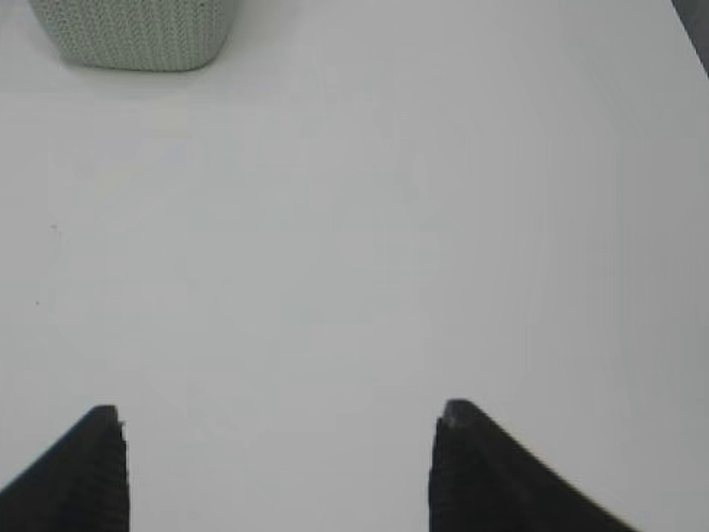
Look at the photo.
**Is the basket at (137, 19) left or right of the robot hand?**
left

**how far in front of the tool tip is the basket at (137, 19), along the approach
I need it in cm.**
40.8

